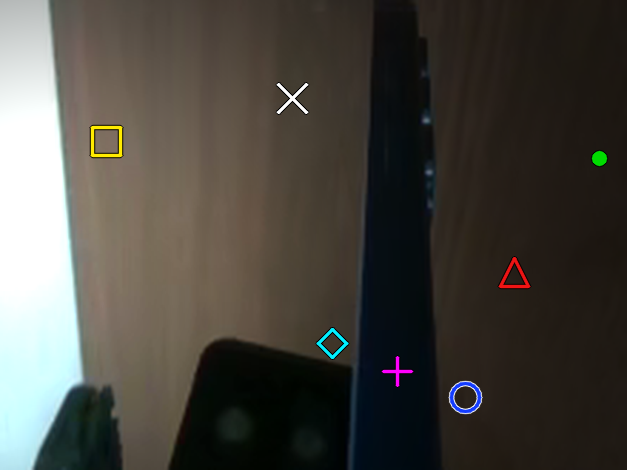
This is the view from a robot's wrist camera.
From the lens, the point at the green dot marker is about 0.31 meters away.
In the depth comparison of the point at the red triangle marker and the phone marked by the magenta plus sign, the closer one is the phone marked by the magenta plus sign.
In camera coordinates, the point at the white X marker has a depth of 0.40 meters.
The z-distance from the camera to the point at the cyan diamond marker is 0.43 meters.
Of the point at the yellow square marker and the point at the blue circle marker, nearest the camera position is the point at the blue circle marker.
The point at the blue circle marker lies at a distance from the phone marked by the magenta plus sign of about 0.31 meters.
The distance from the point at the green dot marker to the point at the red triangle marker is 0.06 meters.
